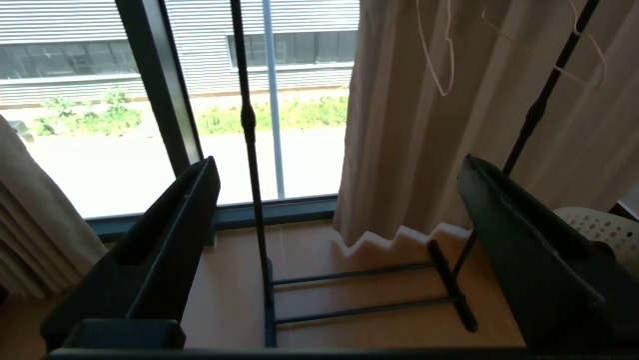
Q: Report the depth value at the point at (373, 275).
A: Depth: 1.36 meters.
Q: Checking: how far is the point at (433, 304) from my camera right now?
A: I'd estimate 1.27 meters.
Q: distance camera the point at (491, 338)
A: That's 1.18 meters.
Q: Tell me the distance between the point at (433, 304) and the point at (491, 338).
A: roughly 0.22 meters
